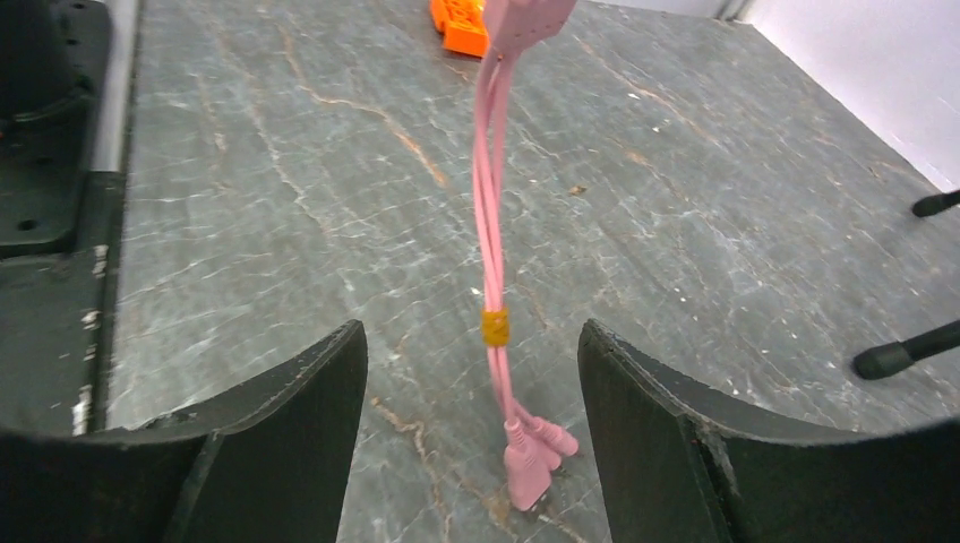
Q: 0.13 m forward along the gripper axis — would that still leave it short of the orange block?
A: Yep.
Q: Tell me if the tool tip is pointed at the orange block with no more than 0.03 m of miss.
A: Nope.
